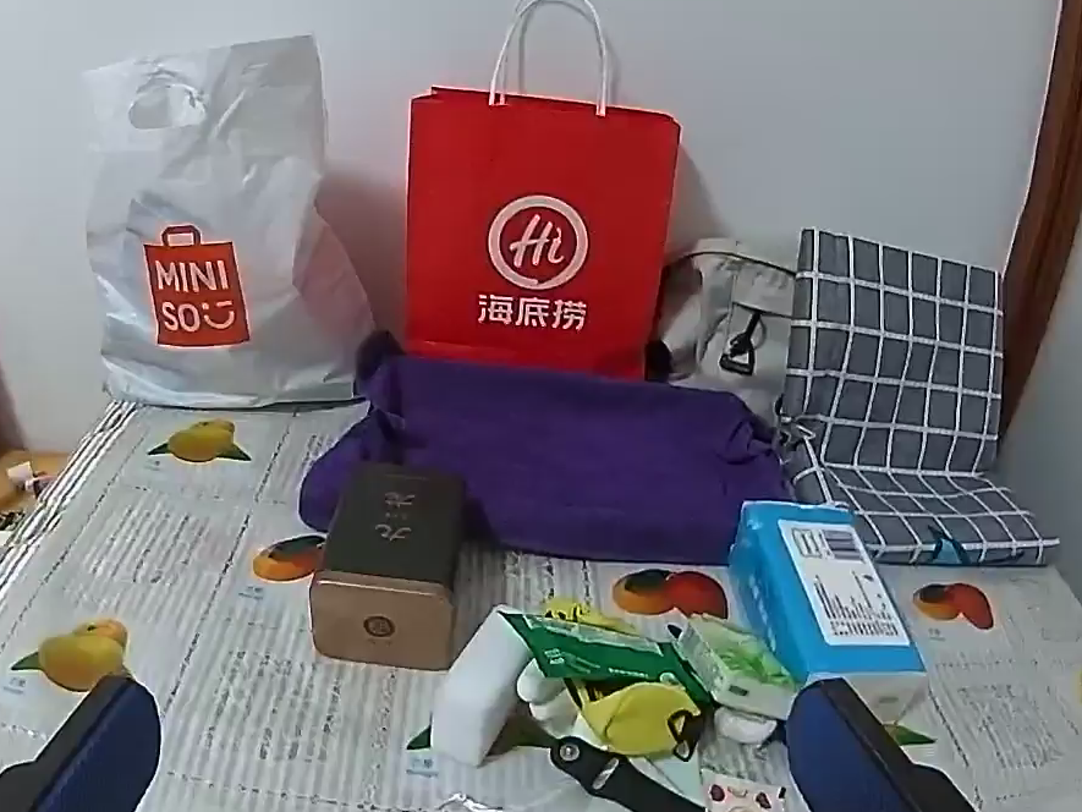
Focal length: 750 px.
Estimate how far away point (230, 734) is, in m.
0.380
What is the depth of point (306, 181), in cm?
53.5
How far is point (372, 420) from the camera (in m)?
0.568
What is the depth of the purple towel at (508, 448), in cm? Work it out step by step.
True size: about 35.1 cm
Opposite edges: (348, 431), (785, 479)
Size in the image = sqrt((785 - 348)^2 + (479 - 431)^2) = 440 px
Distance = focal length * true size / size in the image = 750 * 35.1 / 440 = 59.8 cm
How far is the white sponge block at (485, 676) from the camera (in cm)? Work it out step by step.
True size: about 7.7 cm
Opposite edges: (445, 755), (511, 626)
Size in the image = sqrt((511 - 445)^2 + (755 - 626)^2) = 145 px
Distance = focal length * true size / size in the image = 750 * 7.7 / 145 = 39.8 cm
